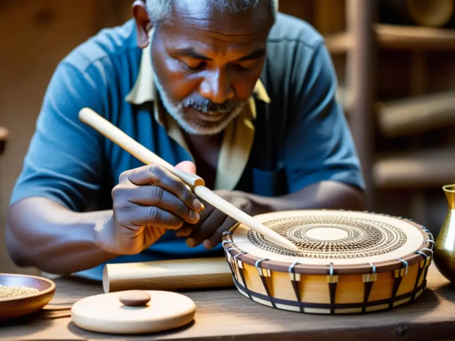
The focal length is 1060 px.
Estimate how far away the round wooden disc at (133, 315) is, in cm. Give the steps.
Edges: (70, 311), (195, 311)
True size ≈ 16.4 cm
Size in the image = 195 - 70 = 125 px
Distance from the camera = focal length * true size / size in the image = 1060 * 16.4 / 125 = 139.1 cm
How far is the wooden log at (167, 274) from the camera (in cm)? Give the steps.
Edges: (102, 279), (231, 272)
True size ≈ 19.1 cm
Size in the image = sqrt((231 - 102)^2 + (279 - 272)^2) = 129 px
Distance from the camera = focal length * true size / size in the image = 1060 * 19.1 / 129 = 156.9 cm
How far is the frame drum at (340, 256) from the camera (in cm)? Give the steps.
Edges: (226, 261), (431, 261)
True size ≈ 28.2 cm
Size in the image = 431 - 226 = 205 px
Distance from the camera = focal length * true size / size in the image = 1060 * 28.2 / 205 = 145.8 cm
